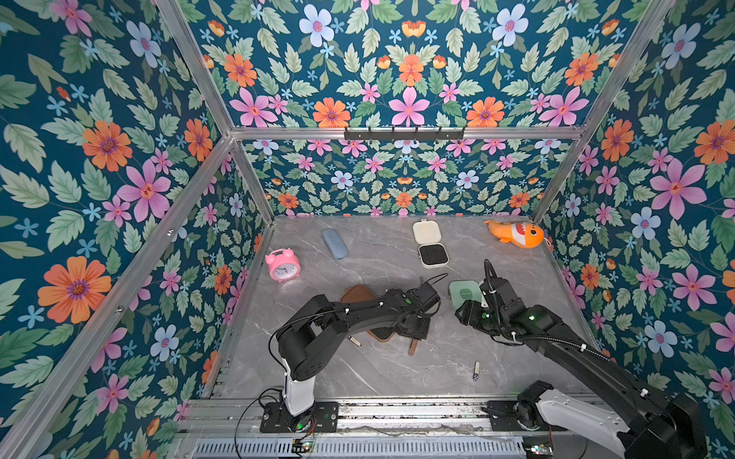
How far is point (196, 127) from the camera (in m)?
0.82
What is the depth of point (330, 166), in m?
1.07
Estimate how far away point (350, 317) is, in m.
0.52
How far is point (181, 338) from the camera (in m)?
0.76
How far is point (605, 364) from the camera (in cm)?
47.0
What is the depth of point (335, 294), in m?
0.98
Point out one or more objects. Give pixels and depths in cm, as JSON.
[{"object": "pink alarm clock", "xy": [283, 265], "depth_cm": 98.5}, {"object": "orange clownfish plush toy", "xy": [522, 235], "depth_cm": 105.5}, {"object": "cream clipper case", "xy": [433, 253], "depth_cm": 109.8}, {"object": "black hook rail", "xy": [370, 135], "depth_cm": 93.8}]
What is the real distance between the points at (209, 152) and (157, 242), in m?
0.36
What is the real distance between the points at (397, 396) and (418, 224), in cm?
64.0
